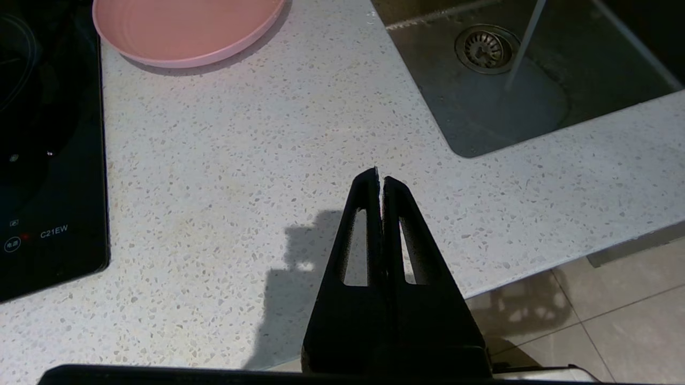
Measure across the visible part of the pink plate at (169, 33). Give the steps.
True size ≈ 15.2 cm
Opposite edges: (99, 33), (263, 33)
Size in pixels = 263 − 99 = 164 px
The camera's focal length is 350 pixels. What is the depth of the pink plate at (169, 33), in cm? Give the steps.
Depth = focal length × true size ÷ size in pixels = 350 × 15.2 ÷ 164 = 32.4 cm
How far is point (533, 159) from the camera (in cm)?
28.9
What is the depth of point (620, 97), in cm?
56.4
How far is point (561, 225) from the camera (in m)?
0.268
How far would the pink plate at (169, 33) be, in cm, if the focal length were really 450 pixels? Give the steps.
Depth = focal length × true size ÷ size in pixels = 450 × 15.2 ÷ 164 = 41.7 cm
